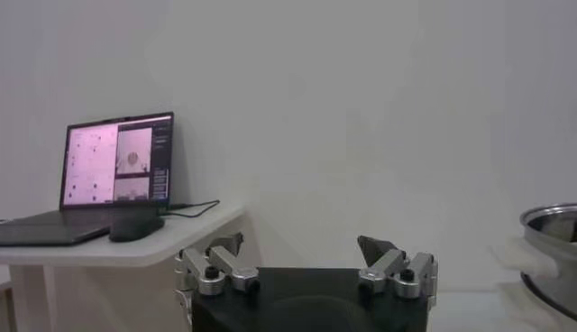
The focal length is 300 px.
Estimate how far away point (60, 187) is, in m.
0.841
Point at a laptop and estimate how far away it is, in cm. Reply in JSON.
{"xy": [114, 188], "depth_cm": 78.5}
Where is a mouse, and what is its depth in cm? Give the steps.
Position in the image: (131, 228)
Edge pixels: (110, 232), (164, 223)
Size in pixels = √((164 - 110)² + (232 - 223)²) = 55 px
Real size ≈ 9.5 cm
Depth = focal length · real size / size in pixels = 300 · 9.5 / 55 = 51.8 cm
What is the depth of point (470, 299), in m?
0.586
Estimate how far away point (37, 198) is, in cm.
93.3
